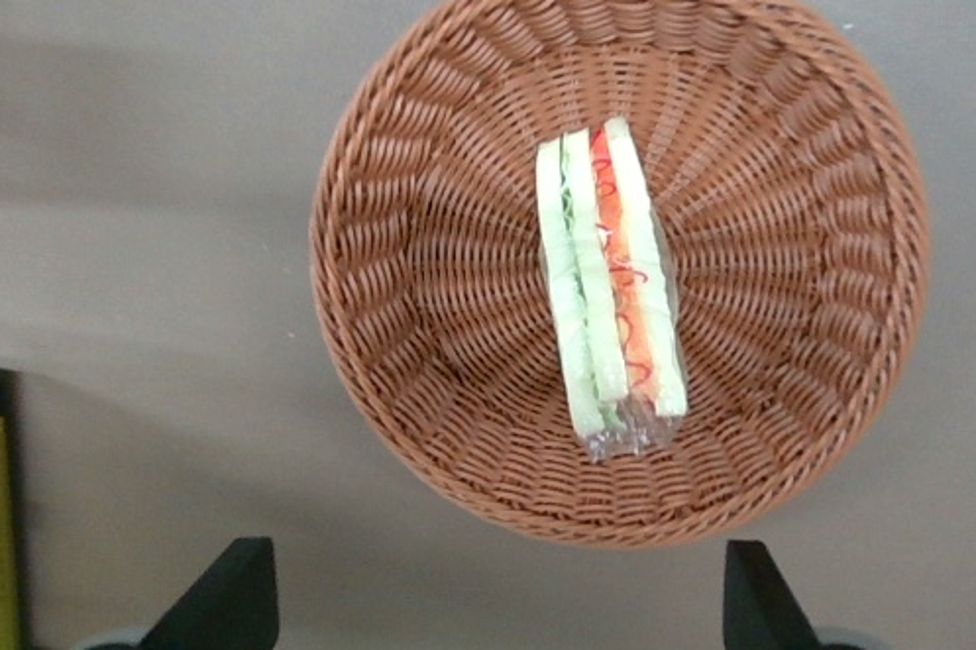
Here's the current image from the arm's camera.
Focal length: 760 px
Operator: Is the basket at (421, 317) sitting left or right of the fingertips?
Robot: Left.
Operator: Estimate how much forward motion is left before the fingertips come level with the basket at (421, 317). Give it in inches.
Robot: Approximately 10.3 in.
